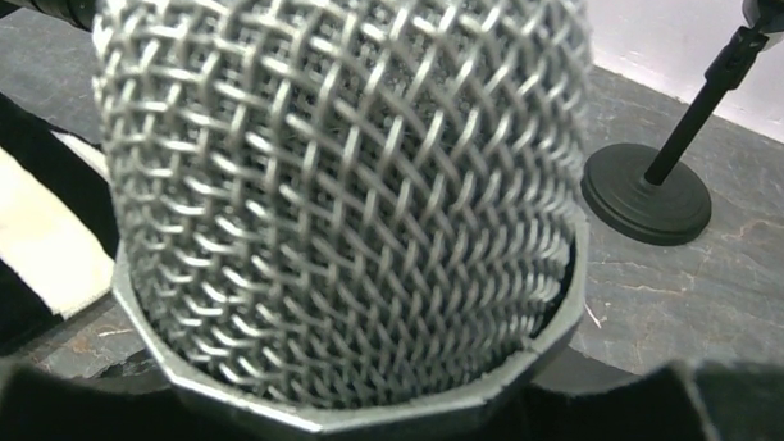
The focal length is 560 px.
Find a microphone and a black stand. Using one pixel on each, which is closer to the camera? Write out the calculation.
Microphone: pixel (340, 32), depth ~ 4.9 cm
Black stand: pixel (646, 195), depth ~ 47.0 cm
Depths: 4.9 < 47.0
Closer to the camera: microphone
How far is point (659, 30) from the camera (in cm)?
60.5
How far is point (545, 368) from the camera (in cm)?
7.1
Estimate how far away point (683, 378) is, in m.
0.03
